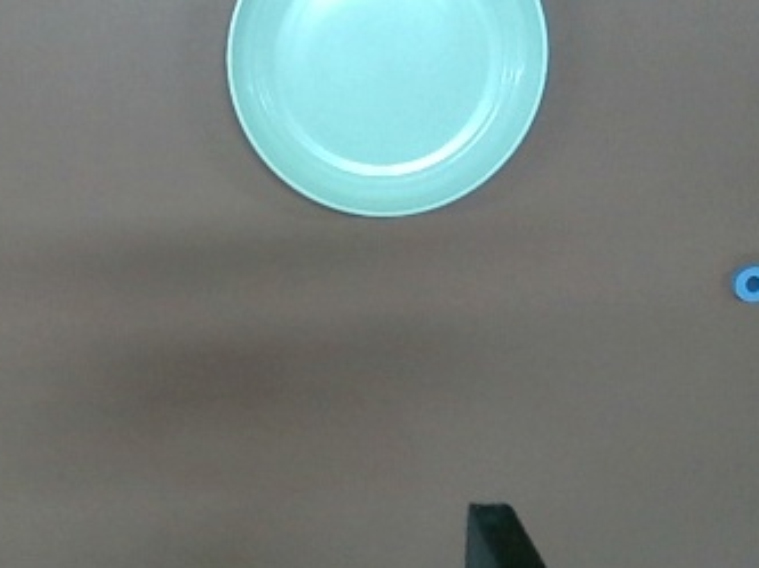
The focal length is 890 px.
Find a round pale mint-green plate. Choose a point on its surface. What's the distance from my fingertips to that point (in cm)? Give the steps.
Where the fingertips would meet: pixel (209, 524), depth: about 16.4 cm
Round pale mint-green plate: pixel (386, 37), depth: about 56.1 cm
Forward = object depth - fingertip depth = 56.1 - 16.4 = 39.7 cm
Right of the fingertips: about 8.7 cm
Down from the fingertips: about -15.9 cm
Total distance = sqrt(forward^2 + right^2 + down^2) = sqrt(39.7^2 + 8.7^2 + (-15.9)^2) = 43.6 cm
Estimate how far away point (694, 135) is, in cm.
57.6
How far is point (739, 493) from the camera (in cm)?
61.8
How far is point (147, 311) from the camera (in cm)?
59.9
